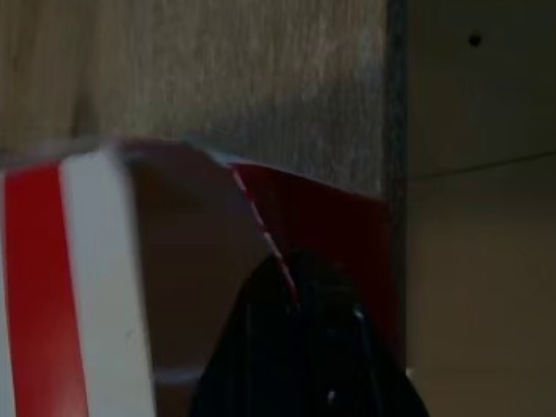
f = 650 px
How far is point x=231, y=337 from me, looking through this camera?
7.9 cm.
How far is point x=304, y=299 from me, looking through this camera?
8.7 cm.
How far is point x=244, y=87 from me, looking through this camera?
22.4 cm.
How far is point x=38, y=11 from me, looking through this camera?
46.2 cm.
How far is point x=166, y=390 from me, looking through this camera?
10.2 cm.
